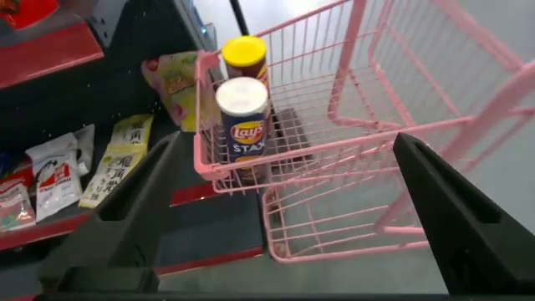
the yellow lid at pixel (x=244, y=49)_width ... 70 mm
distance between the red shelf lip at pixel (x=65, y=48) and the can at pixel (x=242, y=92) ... 229 mm
